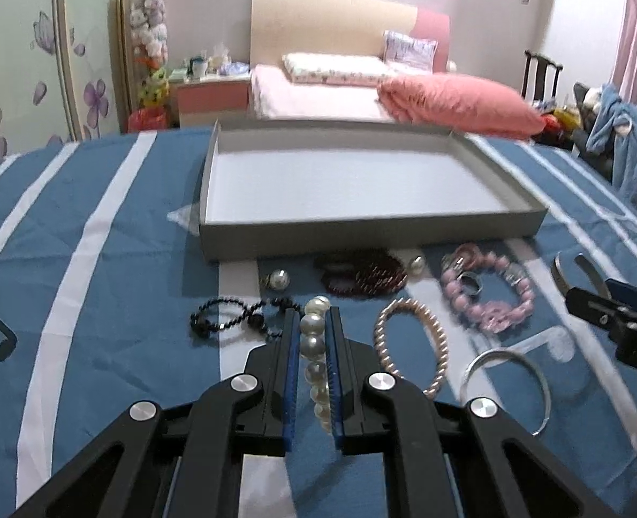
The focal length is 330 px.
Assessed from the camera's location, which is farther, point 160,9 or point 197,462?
point 160,9

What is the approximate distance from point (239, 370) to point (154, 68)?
6.916 feet

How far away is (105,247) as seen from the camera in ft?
0.744

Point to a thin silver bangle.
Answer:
(505, 383)

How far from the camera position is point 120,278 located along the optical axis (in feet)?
0.681

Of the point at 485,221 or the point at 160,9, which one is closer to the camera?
the point at 485,221

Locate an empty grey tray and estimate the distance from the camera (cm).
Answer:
[356, 230], 23.3 cm

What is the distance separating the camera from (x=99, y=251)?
223mm

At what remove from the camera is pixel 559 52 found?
1.906 meters

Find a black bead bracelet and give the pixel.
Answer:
(227, 316)

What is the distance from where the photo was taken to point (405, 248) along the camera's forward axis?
0.260m

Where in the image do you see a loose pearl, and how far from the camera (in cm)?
(279, 279), 21.4 cm

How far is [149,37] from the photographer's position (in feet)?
4.707

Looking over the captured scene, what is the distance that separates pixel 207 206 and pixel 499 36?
305.7cm

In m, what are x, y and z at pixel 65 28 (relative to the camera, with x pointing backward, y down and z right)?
(-0.811, -0.946, -1.072)

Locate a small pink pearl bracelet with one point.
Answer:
(411, 343)

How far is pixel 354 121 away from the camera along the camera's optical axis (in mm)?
384

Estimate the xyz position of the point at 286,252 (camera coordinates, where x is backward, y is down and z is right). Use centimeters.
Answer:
(-23.6, -0.5, -2.3)

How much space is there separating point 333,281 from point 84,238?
8.34 inches

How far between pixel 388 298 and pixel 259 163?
209 mm

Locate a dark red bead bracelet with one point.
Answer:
(362, 276)

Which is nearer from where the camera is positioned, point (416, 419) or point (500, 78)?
point (416, 419)

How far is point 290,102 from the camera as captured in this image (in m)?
1.386
